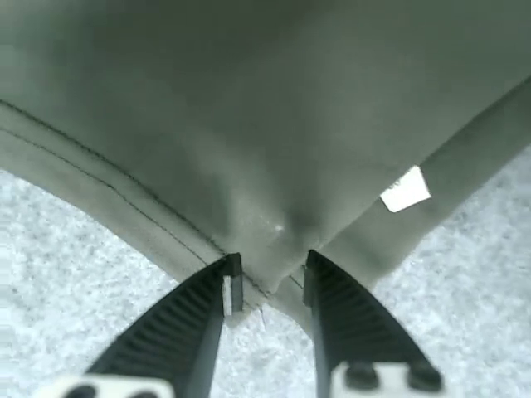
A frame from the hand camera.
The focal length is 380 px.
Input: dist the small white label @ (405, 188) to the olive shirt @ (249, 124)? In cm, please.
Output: roughly 5.7 centimetres
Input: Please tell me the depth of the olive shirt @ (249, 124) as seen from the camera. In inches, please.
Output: roughly 4.9 inches
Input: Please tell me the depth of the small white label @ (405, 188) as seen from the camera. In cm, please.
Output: roughly 12.7 centimetres
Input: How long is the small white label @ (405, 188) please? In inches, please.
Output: roughly 0.6 inches
